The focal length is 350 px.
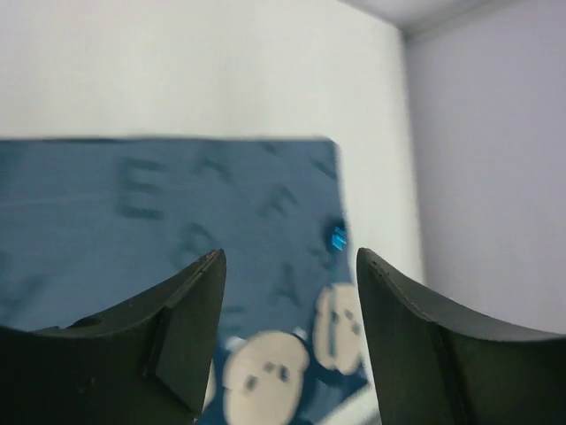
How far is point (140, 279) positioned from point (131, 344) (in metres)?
0.302

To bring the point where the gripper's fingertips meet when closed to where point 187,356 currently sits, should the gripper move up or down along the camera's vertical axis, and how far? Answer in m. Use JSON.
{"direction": "down", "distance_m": 0.021}

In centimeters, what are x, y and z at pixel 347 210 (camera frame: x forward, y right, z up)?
(57.0, 9.8, 0.5)

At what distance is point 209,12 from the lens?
0.412 metres

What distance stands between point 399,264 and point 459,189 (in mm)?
190

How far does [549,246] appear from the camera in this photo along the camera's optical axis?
1.920ft

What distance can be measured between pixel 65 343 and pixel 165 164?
1.115ft

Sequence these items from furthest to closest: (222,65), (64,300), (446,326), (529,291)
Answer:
(529,291) > (222,65) > (64,300) > (446,326)

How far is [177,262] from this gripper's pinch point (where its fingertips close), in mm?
249

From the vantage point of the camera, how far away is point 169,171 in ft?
1.198

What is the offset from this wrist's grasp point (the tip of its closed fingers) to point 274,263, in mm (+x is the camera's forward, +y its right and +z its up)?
(309, -18, -47)

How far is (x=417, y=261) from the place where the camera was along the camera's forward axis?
28.62 inches

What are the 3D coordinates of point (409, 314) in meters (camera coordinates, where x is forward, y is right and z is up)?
(0.081, 0.029, -0.024)

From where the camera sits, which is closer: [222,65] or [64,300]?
[64,300]

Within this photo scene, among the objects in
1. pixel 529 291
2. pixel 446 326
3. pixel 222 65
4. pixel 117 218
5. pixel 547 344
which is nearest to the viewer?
pixel 547 344

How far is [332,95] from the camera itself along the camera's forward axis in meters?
0.561

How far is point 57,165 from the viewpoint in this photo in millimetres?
297

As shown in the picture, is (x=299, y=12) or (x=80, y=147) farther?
(x=299, y=12)

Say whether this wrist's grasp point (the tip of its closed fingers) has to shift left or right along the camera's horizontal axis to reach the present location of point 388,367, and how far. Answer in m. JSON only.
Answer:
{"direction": "right", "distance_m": 0.028}

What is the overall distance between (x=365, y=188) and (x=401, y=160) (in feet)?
0.475

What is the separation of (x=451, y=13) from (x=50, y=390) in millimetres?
787

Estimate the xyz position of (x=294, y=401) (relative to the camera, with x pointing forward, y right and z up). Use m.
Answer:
(0.475, 0.010, -0.260)

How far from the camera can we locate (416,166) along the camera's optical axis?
73.0 cm

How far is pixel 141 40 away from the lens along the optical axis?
0.355 metres

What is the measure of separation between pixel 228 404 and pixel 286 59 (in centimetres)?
46.1

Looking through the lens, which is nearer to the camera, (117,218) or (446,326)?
(446,326)

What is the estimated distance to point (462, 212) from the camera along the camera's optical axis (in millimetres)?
678
